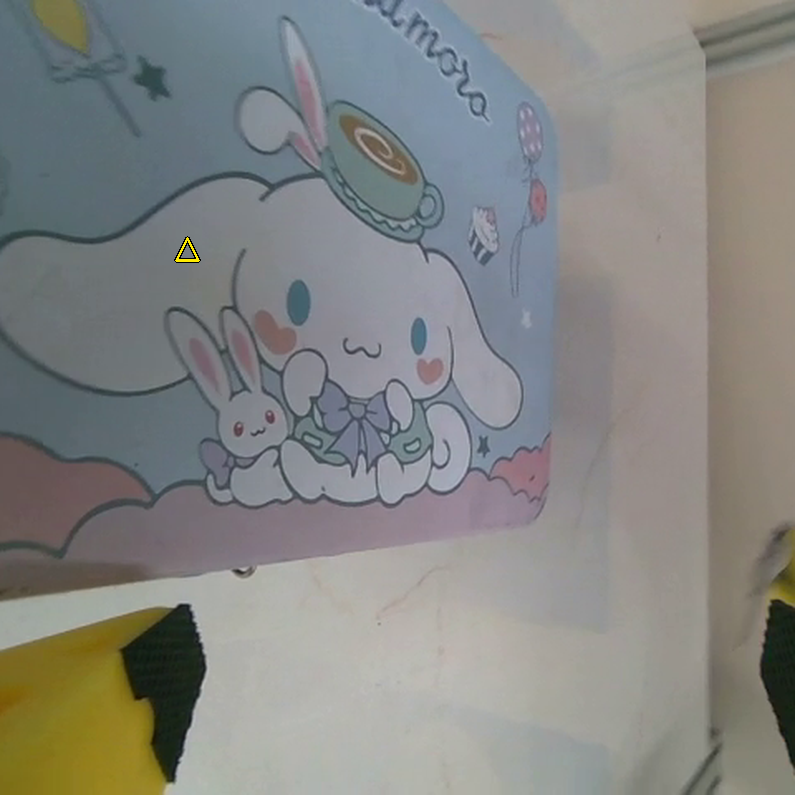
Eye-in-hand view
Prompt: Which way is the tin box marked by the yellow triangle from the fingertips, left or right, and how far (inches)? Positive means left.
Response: +1.8

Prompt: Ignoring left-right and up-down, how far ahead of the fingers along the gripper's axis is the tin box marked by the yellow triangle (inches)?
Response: 1.2

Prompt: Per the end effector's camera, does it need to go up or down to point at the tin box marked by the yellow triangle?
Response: up

